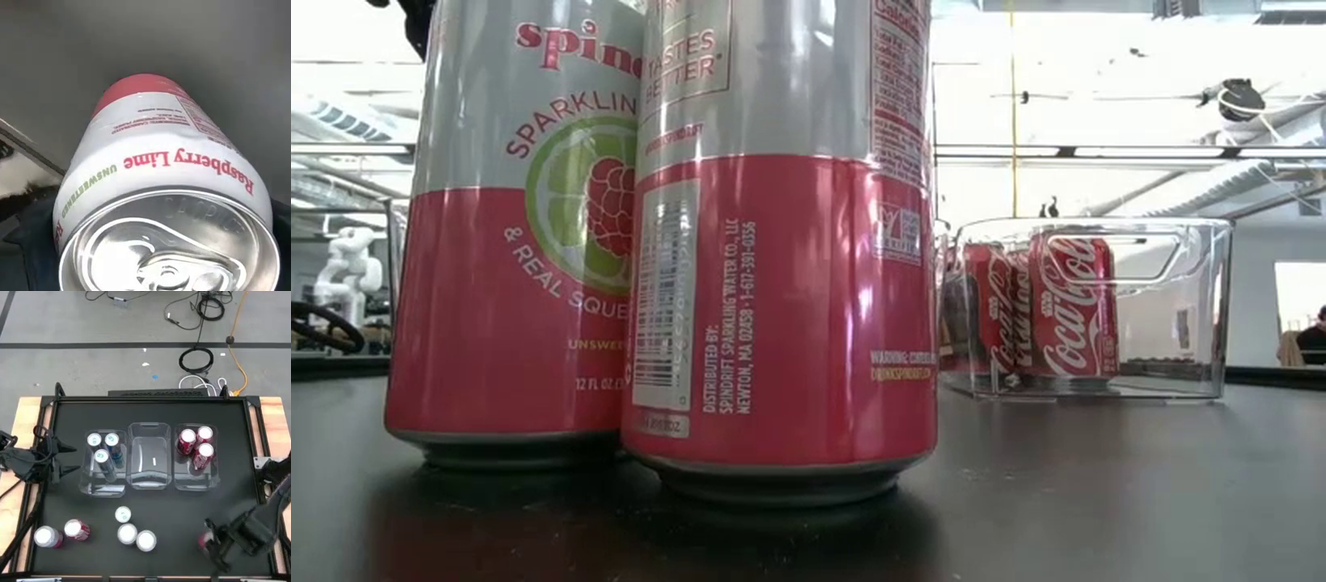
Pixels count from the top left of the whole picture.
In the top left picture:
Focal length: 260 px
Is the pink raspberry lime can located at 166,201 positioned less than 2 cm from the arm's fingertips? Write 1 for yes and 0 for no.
0
